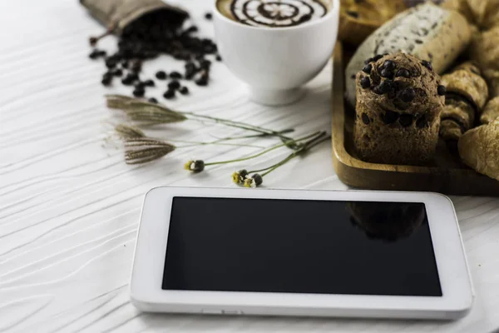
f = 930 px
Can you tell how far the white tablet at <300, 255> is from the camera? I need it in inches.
approximately 21.9 inches
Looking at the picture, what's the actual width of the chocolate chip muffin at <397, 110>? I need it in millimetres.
approximately 55 millimetres
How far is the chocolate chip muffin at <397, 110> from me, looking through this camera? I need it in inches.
approximately 23.6 inches
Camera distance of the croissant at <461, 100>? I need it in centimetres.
approximately 64.8 centimetres
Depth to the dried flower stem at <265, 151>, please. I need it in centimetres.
approximately 66.0 centimetres
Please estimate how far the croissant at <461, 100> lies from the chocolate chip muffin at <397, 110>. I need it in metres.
approximately 0.073 metres
